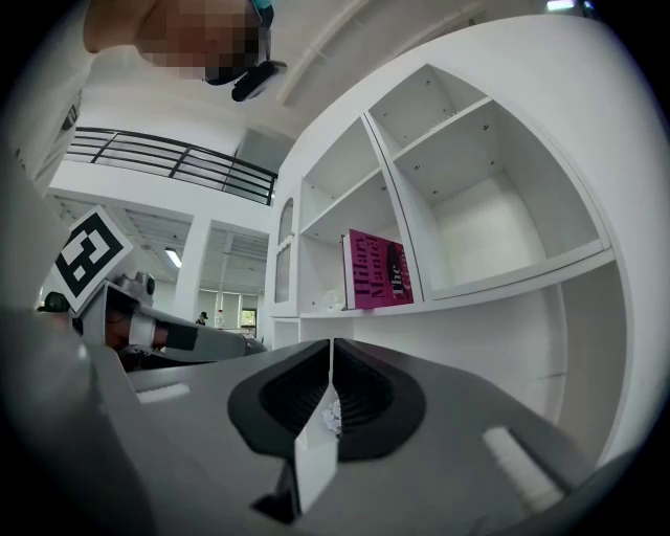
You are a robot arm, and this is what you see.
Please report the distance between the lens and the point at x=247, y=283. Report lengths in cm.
409.1
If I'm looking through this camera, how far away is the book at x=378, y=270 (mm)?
330
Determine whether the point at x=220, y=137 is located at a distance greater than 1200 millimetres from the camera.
yes
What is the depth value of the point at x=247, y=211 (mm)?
1881
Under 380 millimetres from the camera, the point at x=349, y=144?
no
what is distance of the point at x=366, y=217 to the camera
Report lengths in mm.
520
